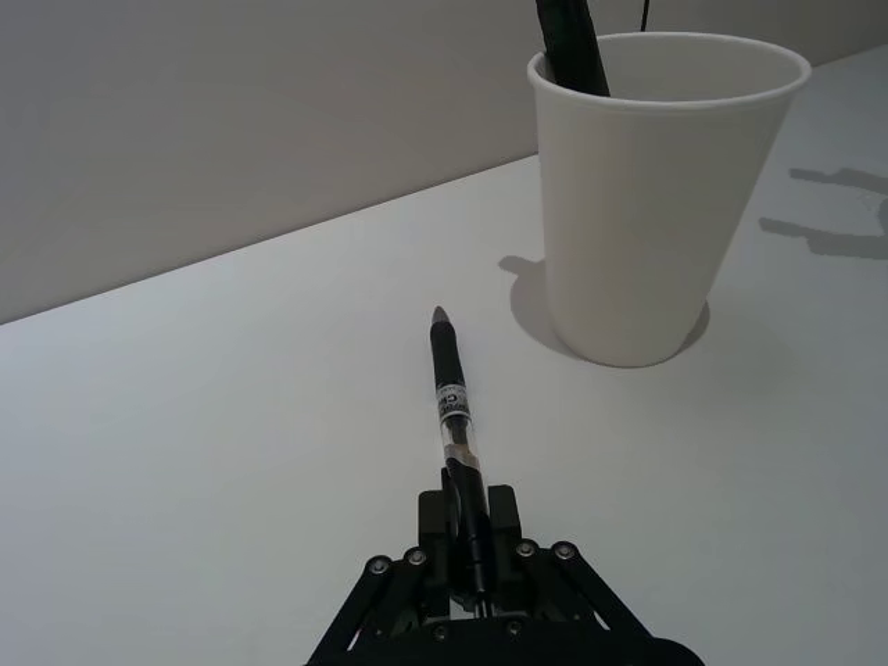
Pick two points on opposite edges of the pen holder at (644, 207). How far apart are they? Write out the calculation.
Actual size ~ 12.9 cm
Edges: (566, 343), (674, 34)
Size in the image = sqrt((674 - 566)**2 + (343 - 34)**2) = 327 px
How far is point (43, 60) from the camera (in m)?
0.233
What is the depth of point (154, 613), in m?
0.171
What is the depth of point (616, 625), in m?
0.119
